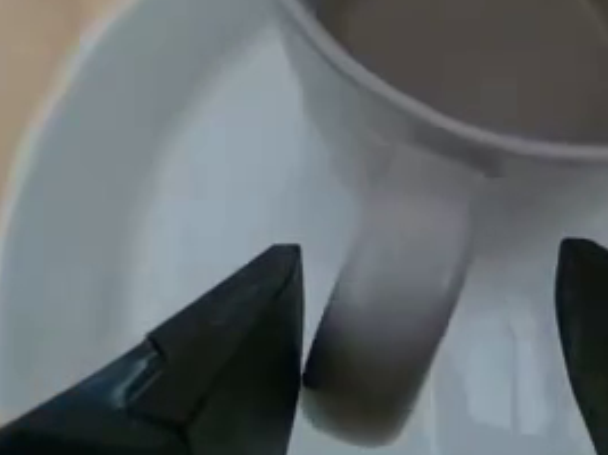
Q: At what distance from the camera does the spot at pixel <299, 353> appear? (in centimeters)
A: 10.4
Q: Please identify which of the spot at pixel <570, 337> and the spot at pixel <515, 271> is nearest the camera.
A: spot at pixel <570, 337>
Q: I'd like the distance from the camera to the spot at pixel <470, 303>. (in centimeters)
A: 18.8
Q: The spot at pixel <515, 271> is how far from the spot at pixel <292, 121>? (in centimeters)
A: 7.2
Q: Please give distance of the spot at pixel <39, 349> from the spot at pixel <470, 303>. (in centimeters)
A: 10.9
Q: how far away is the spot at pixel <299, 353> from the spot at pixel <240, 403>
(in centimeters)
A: 3.0
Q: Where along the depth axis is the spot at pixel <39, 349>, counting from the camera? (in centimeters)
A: 19.1
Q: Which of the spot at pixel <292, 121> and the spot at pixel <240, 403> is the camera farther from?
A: spot at pixel <292, 121>
